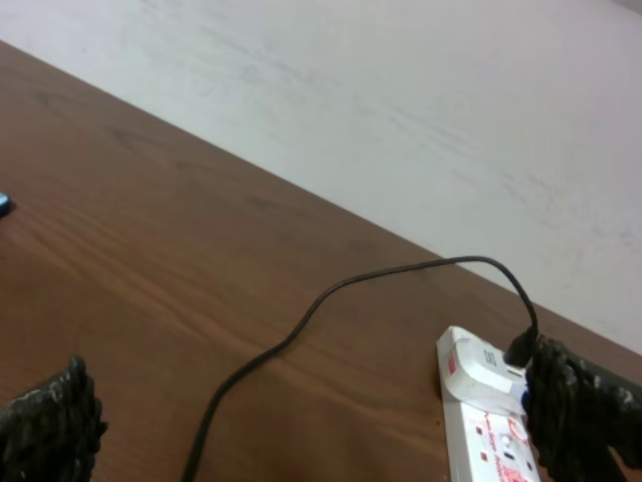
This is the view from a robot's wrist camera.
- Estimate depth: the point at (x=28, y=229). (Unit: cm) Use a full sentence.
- In camera coordinates, the point at (x=28, y=229) has a depth of 33.4 centimeters.
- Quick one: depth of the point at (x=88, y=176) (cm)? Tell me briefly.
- The depth of the point at (x=88, y=176) is 43.0 centimeters.
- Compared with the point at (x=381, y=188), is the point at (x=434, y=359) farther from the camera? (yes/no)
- no
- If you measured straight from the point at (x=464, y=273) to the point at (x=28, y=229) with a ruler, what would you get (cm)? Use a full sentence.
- Measured point to point, the point at (x=464, y=273) and the point at (x=28, y=229) are 52.3 centimeters apart.
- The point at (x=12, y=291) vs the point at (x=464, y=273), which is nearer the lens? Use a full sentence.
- Of the point at (x=12, y=291) and the point at (x=464, y=273), nearest the camera position is the point at (x=12, y=291).
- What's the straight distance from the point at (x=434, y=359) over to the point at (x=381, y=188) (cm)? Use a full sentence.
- The real-world distance between the point at (x=434, y=359) and the point at (x=381, y=188) is approximately 26.7 centimeters.
